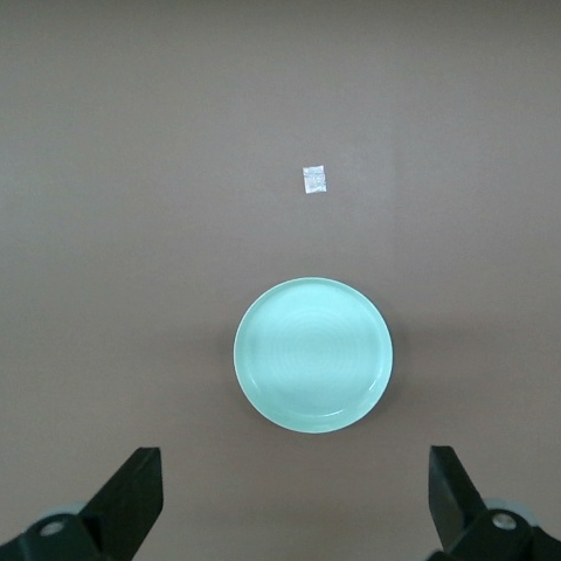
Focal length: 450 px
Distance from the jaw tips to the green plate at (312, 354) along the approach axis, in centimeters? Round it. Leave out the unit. 37
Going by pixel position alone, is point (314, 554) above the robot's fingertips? no
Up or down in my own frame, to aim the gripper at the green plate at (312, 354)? down
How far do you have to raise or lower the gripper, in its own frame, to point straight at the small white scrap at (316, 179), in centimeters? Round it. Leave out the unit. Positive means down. -15
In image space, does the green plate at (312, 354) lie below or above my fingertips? above
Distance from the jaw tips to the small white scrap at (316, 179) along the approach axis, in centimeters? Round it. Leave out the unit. 37
